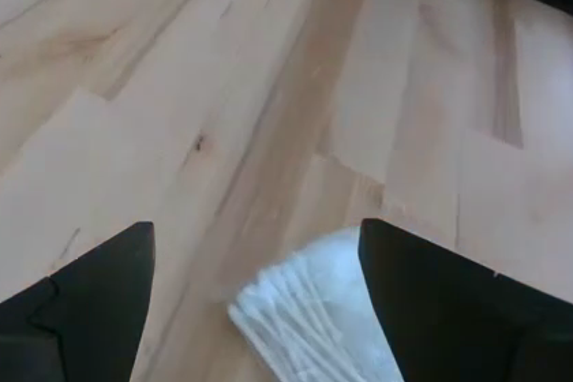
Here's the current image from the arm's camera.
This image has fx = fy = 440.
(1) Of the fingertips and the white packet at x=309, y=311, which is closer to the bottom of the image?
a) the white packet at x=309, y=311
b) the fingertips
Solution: a)
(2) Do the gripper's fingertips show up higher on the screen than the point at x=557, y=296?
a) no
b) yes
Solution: b)
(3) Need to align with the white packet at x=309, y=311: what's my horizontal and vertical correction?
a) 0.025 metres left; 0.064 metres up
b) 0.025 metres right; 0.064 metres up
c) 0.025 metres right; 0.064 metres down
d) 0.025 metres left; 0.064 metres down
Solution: c)
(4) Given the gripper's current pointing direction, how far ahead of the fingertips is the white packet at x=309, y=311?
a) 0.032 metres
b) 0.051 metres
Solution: b)
